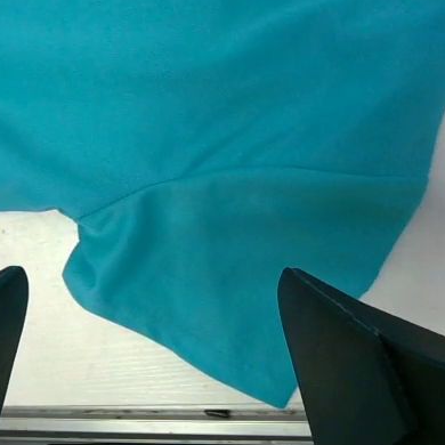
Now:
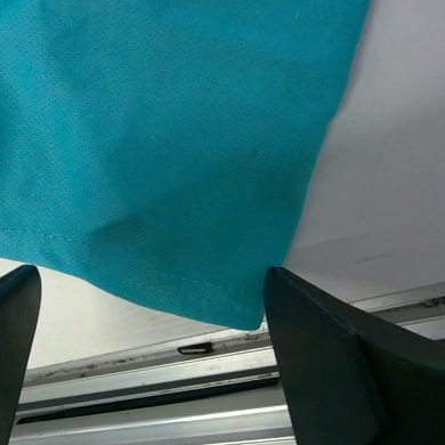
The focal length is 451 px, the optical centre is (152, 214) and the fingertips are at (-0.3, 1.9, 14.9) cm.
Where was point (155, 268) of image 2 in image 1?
[228, 354]
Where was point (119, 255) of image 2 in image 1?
[204, 340]
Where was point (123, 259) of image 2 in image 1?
[206, 344]
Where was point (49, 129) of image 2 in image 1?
[181, 250]
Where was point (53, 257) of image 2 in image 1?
[153, 330]
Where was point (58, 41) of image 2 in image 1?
[212, 206]
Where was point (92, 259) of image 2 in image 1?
[183, 339]
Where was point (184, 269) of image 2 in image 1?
[246, 358]
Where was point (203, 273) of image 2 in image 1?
[258, 363]
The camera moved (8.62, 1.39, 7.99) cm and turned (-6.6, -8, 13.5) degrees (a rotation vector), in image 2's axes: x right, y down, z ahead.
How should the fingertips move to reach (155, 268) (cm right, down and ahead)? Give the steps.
Match in image 1: (228, 354)
Lens distortion: small
Without the rotation = (228, 354) rotated by (6.6, 8, -13.5) degrees = (317, 274)
Shift in x = 317 − 155 = 162 px
Pixels from centre = 317 − 152 = 165 px
Depth = (focal length × move right − pixels from centre × move ahead) / shift = (451 × 8.62 − 165 × 7.99) / 162 = (3887.62 − 1318.35) / 162 = 2569.27 / 162 = 15.9 cm
Right of the camera = (x − centre x) × depth / focal length = (155 − 152) × 15.9 / 451 = 0.1 cm
Down from the camera = (y − centre y) × depth / focal length = (268 − 214) × 15.9 / 451 = 1.9 cm
From the fingertips = (right, down, depth) − fingertips = (0.1, 1.9, 15.9) − (-0.3, 1.9, 14.9) = (0.4, 0.0, 1.0) cm
Would the fingertips close on that exact spot? maybe
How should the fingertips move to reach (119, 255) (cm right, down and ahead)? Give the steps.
Match in image 1: (204, 340)
Lens distortion: small
Without the rotation = (204, 340) rotated by (6.6, 8, -13.5) degrees = (289, 266)
Shift in x = 289 − 119 = 170 px
Pixels from centre = 289 − 152 = 137 px
Depth = (focal length × move right − pixels from centre × move ahead) / shift = (451 × 8.62 − 137 × 7.99) / 170 = (3887.62 − 1094.63) / 170 = 2792.99 / 170 = 16.4 cm
Right of the camera = (x − centre x) × depth / focal length = (119 − 152) × 16.4 / 451 = -1.2 cm
Down from the camera = (y − centre y) × depth / focal length = (255 − 214) × 16.4 / 451 = 1.5 cm
From the fingertips = (right, down, depth) − fingertips = (-1.2, 1.5, 16.4) − (-0.3, 1.9, 14.9) = (-0.9, -0.4, 1.5) cm
Would the fingertips close on that exact spot? maybe
